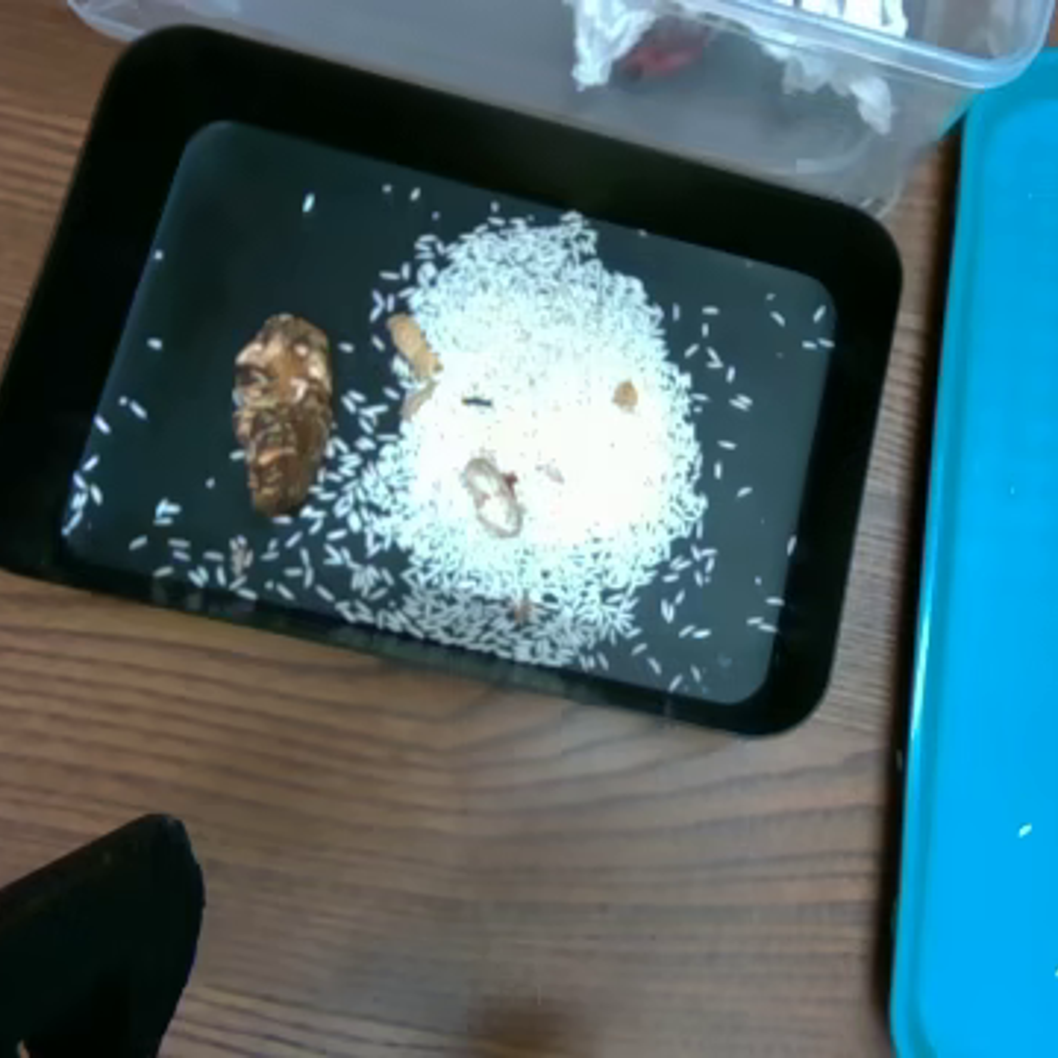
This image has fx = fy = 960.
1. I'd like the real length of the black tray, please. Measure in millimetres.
273 mm.
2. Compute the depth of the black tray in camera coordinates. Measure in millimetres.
332 mm.
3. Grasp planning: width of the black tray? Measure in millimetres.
190 mm.
